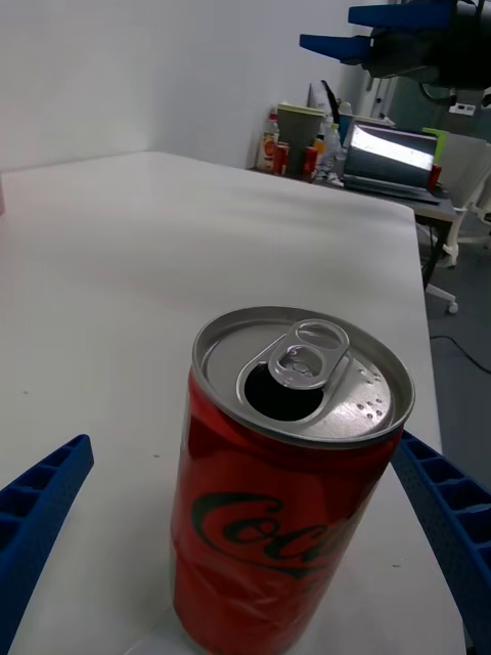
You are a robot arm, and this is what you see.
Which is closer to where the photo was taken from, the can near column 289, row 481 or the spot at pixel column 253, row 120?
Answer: The can near column 289, row 481.
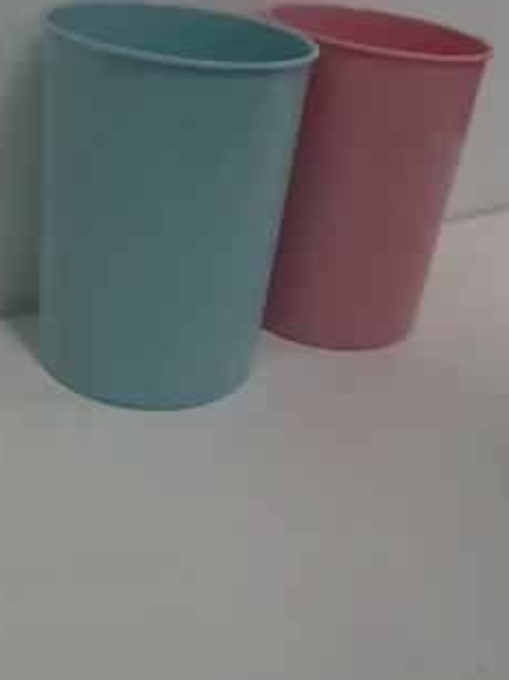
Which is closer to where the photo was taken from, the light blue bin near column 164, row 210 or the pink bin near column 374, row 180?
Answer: The light blue bin.
